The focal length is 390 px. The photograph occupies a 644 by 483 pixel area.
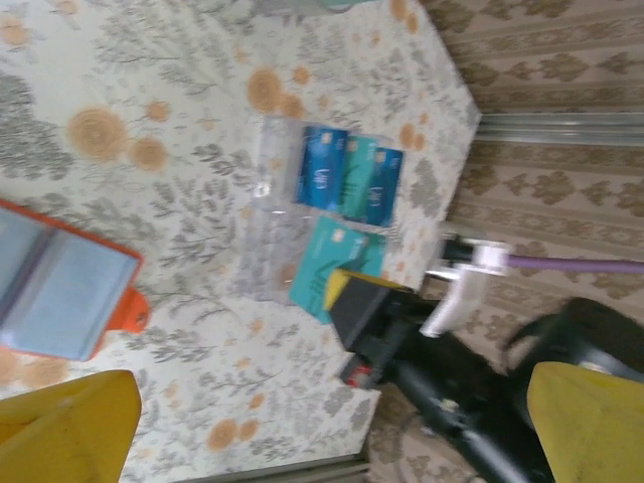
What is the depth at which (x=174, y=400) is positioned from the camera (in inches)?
16.18

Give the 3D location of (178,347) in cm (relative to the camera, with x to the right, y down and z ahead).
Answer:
(-15.1, 10.9, 40.2)

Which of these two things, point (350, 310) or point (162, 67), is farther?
point (162, 67)

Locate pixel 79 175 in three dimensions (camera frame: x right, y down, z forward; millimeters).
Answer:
(-193, -52, 305)

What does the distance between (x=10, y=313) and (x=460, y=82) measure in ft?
2.372

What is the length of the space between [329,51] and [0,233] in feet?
1.233

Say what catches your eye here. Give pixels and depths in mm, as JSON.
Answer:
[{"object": "card holder", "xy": [60, 292], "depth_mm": 303}]

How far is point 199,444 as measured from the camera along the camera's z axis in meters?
0.448

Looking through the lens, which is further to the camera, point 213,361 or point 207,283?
point 213,361

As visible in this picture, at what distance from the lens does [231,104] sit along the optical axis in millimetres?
389

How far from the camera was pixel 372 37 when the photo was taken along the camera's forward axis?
51.5 cm

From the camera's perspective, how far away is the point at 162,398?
40.0 cm

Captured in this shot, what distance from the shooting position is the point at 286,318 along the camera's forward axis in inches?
19.98

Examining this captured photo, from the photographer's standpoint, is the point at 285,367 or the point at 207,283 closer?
the point at 207,283

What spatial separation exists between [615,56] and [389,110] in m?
0.332

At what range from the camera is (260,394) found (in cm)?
50.2

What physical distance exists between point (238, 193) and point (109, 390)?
346mm

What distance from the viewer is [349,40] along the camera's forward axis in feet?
1.595
